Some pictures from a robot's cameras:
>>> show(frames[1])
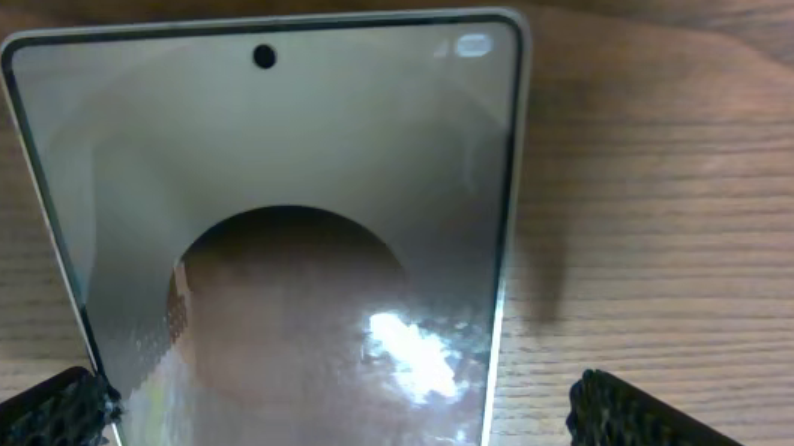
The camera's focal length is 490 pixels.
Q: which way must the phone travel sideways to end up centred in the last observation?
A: right
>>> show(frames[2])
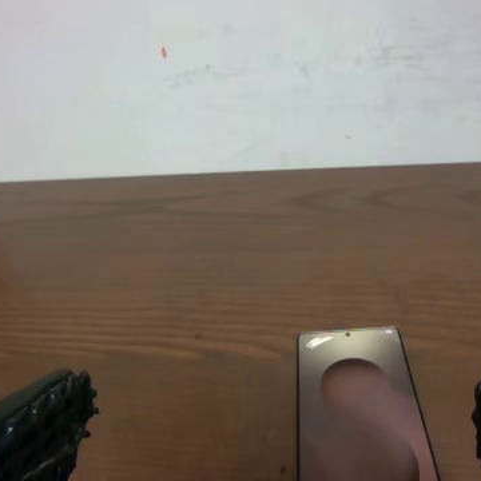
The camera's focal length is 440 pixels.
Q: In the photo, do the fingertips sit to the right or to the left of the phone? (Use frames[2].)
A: left
